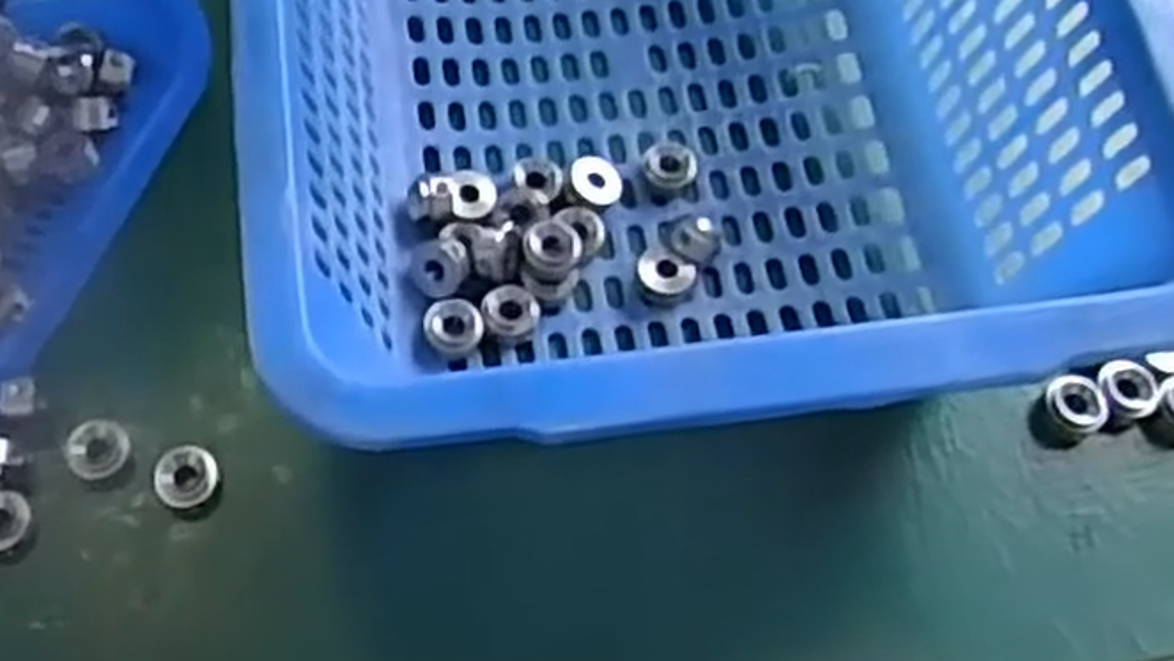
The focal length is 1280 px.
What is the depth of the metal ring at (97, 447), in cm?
41.6
